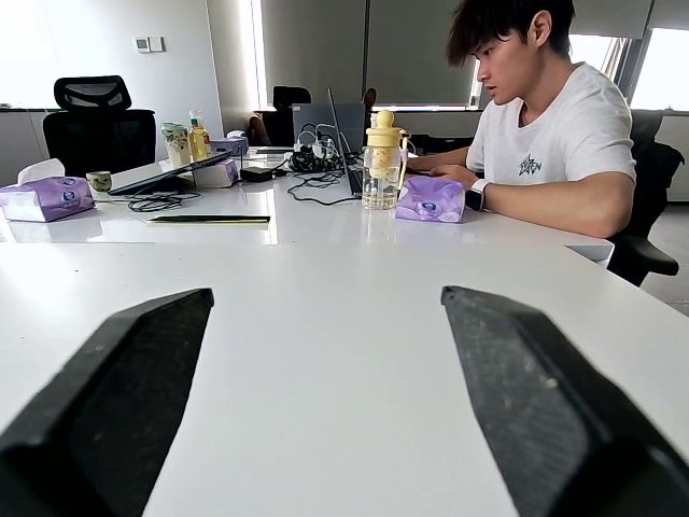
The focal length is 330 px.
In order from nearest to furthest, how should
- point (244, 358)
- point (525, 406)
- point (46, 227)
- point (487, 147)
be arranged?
1. point (525, 406)
2. point (244, 358)
3. point (46, 227)
4. point (487, 147)

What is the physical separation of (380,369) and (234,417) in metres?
0.11

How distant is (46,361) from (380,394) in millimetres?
261

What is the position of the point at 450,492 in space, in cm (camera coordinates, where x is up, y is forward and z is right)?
(-10.9, 16.6, 5.6)

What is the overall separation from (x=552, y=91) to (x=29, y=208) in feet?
3.25

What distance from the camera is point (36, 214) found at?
0.56 metres

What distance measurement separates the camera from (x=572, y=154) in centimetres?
58.6

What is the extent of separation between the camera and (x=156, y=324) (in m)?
0.07

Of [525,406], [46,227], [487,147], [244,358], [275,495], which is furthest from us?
[487,147]

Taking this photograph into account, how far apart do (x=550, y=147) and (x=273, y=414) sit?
2.338 ft

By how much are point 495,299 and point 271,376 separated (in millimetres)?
197

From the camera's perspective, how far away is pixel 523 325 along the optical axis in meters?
0.07

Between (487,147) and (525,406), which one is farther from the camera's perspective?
(487,147)

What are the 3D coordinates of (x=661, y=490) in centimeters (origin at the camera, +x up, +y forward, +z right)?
(-2.7, 4.0, 4.1)

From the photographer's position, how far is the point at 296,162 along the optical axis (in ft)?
3.31

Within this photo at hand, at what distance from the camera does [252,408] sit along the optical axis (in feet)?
0.71

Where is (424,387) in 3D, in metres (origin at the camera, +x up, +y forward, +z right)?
(-0.077, 0.230, 0.060)

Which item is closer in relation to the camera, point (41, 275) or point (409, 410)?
point (409, 410)

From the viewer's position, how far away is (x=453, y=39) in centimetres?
63.8

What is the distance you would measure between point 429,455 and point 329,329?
0.14 meters

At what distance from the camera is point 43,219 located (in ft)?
1.86

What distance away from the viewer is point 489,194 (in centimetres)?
65.0

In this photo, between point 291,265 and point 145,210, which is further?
point 145,210
